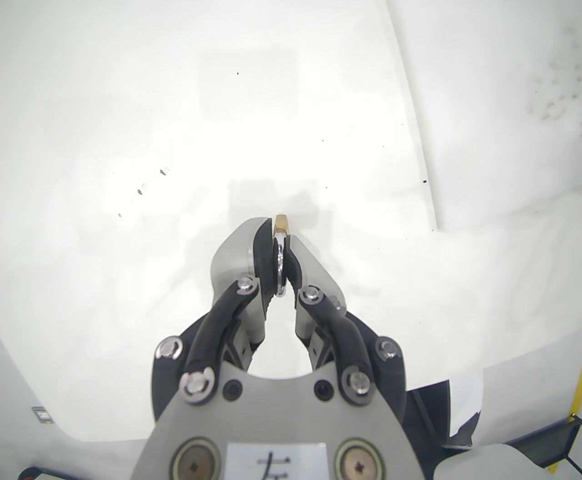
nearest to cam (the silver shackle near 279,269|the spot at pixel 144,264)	The silver shackle near 279,269
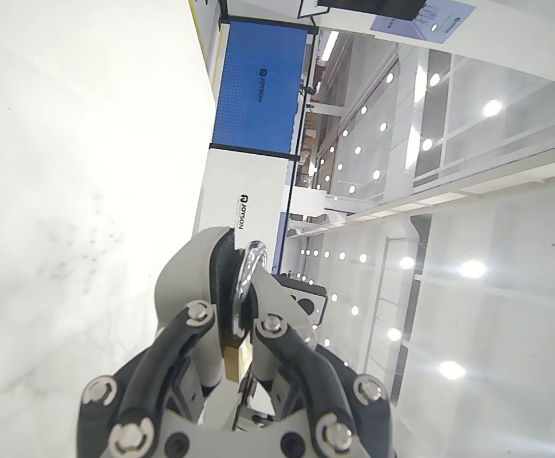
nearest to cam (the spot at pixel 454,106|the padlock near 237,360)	The padlock near 237,360
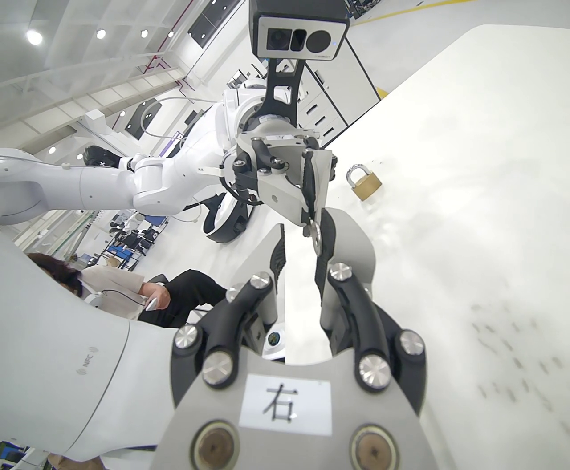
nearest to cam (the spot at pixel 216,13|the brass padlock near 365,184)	The brass padlock near 365,184
